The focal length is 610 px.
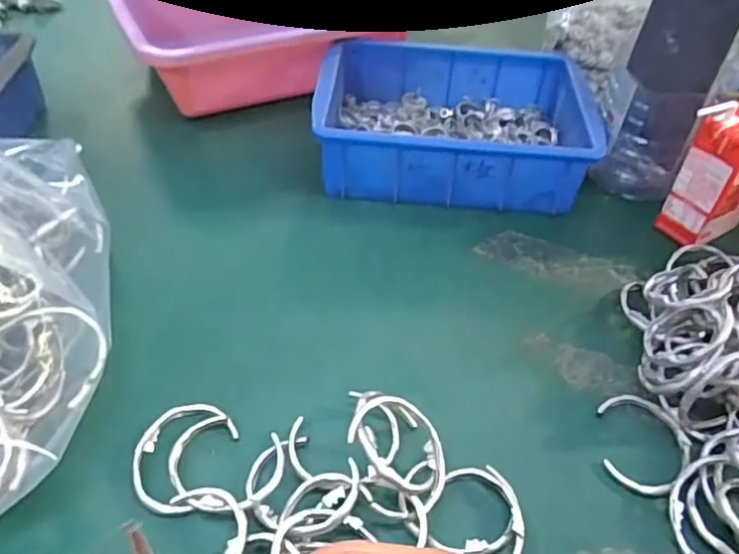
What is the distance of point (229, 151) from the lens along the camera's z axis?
0.580m

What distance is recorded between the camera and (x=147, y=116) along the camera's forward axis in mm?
612

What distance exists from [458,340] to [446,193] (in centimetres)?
14.7

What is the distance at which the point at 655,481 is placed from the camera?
0.359m

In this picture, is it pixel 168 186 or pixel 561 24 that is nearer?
pixel 168 186

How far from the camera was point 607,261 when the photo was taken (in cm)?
49.1

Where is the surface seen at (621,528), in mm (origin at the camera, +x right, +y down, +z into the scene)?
(142, 142, 337)

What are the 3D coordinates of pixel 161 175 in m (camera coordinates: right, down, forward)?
(-0.183, -0.090, 0.539)

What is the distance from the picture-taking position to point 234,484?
1.146 feet

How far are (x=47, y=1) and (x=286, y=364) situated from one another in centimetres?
62.5

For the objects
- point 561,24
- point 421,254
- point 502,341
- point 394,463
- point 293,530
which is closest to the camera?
point 293,530

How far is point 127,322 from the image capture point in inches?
16.72

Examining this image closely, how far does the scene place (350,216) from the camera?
1.697ft

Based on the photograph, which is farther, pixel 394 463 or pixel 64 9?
pixel 64 9

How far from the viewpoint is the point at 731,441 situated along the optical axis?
1.147 ft

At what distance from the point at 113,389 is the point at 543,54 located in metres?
0.490

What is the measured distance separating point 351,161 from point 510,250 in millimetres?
151

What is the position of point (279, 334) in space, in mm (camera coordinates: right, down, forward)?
(-63, 40, 424)

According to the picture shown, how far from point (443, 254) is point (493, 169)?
84mm

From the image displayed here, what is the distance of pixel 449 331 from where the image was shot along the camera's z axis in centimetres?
43.3

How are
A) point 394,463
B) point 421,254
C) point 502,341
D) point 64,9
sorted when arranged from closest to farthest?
point 394,463 < point 502,341 < point 421,254 < point 64,9

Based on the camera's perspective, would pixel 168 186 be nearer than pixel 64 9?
Yes

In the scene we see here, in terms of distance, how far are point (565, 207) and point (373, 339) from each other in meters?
0.216
